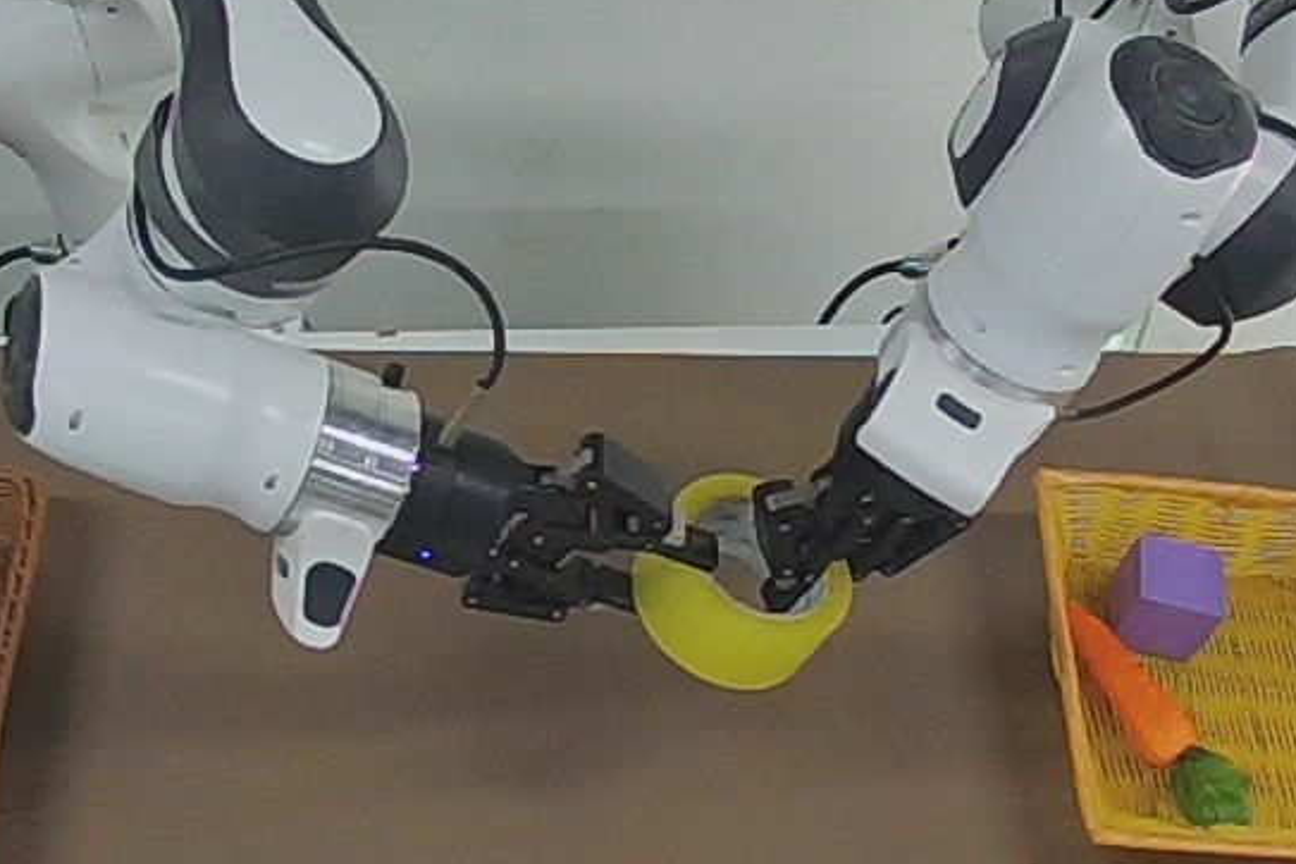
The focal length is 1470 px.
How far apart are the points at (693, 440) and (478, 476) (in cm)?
51.6
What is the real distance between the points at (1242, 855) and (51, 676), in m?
0.82
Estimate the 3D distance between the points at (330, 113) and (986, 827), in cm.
64.2
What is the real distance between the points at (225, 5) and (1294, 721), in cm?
84.1
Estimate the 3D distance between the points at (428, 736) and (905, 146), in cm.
116.9
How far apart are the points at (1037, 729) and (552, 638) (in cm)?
35.1
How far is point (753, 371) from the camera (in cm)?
124.4
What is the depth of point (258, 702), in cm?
103.9
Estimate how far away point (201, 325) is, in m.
0.64
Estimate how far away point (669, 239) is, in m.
1.94
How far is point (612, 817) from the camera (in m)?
0.99
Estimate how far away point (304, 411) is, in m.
0.66
